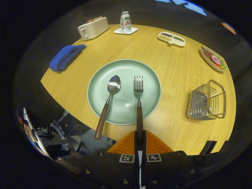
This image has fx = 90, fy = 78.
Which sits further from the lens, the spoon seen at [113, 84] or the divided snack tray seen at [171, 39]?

divided snack tray

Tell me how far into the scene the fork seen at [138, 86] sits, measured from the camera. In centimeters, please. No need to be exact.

23

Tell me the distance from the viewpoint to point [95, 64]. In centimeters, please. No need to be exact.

32

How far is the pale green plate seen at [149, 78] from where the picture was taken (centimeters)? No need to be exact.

25

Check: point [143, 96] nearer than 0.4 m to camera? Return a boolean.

True

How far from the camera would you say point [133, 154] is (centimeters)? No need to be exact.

7

